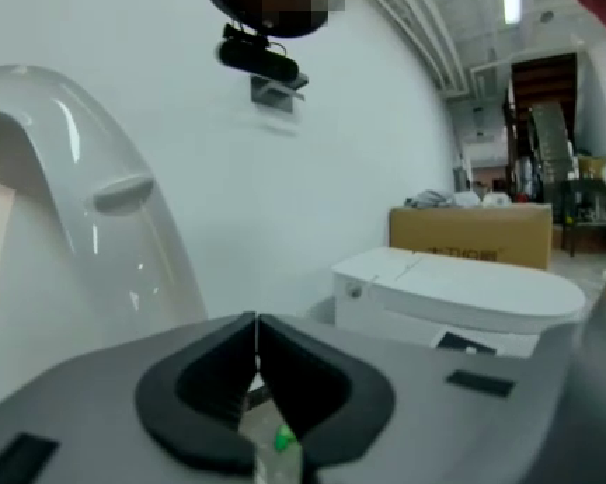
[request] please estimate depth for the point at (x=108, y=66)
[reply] 24 cm.
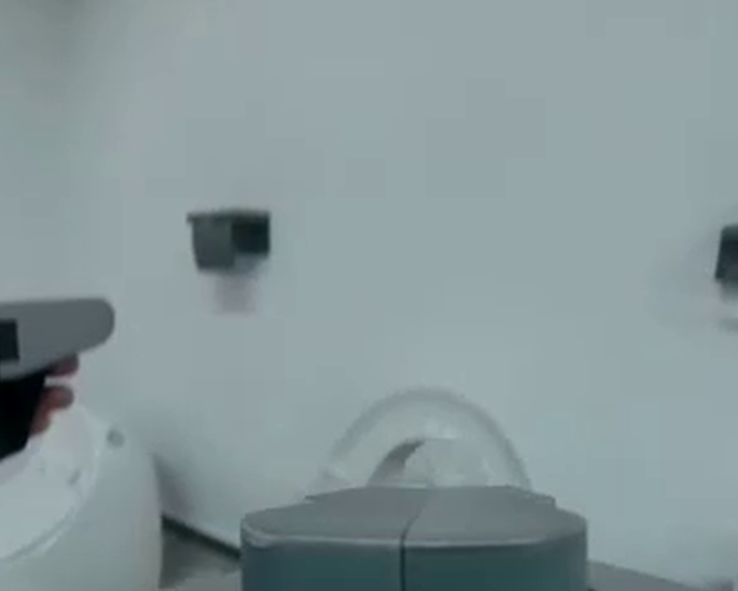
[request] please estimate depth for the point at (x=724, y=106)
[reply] 49 cm.
